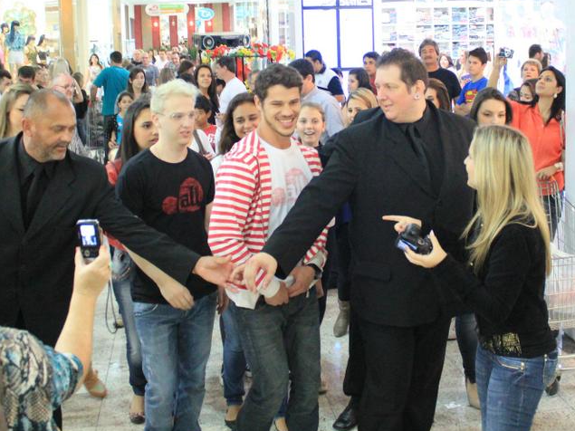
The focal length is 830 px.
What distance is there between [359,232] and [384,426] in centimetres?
82

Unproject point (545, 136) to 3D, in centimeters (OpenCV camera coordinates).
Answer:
(185, -57, 598)

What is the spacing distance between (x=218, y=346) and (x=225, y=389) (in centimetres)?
130

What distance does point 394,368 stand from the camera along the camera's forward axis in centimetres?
340

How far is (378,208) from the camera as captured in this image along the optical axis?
3.36 metres

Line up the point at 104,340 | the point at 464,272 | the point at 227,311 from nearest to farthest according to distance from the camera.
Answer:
the point at 464,272
the point at 227,311
the point at 104,340

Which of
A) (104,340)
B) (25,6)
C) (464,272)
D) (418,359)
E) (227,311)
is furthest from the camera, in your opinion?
(25,6)

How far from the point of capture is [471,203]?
3.44 m

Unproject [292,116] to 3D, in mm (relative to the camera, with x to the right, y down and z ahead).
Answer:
(19, -411, 3449)

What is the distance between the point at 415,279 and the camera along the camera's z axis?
3327mm

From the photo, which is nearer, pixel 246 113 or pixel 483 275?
pixel 483 275

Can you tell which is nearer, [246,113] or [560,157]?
[246,113]

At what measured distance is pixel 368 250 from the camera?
3.39 meters

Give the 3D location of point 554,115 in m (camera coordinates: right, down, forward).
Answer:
(1.94, -0.73, 6.08)

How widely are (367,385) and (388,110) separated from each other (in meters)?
1.15

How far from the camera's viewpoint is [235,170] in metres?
3.36

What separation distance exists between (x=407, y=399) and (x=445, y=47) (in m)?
15.5

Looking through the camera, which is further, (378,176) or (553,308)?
(553,308)

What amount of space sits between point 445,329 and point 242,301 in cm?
86

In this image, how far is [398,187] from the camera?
3.33 meters

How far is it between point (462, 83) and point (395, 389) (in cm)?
1044

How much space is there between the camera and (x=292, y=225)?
3.26m

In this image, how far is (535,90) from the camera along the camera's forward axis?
20.8ft
